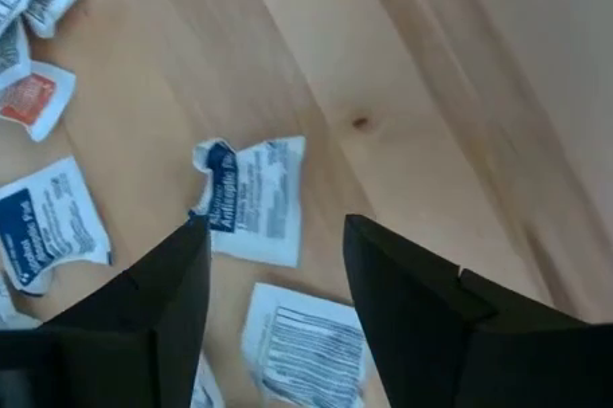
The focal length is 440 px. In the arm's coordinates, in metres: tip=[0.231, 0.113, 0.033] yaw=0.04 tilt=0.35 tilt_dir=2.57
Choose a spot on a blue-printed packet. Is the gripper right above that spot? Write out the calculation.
Blue-printed packet: pixel (254, 201)
Spot straight below the gripper: (311, 197)
Offset right in the picture ≈ -0.019 m
Offset up in the picture ≈ -0.002 m
Picture right, in the arm's axes = (cos(yaw), sin(yaw)) = (cos(0.04), sin(0.04)) = (0.999, 0.040)
Picture up, in the arm's axes = (-sin(yaw), cos(yaw)) = (-0.040, 0.999)
Move = offset right * picture right + offset up * picture up = -0.019 * (0.999, 0.040) + (-0.002) * (-0.040, 0.999) = (-0.019, -0.003) m
Target = tip + move = (0.231, 0.113) + (-0.019, -0.003) = (0.212, 0.110) m
Distance to move = sqrt((-0.019)^2 + (-0.003)^2) = 0.019 m
Lined up (within 0.02 m)? 0.019 < 0.02, so yes
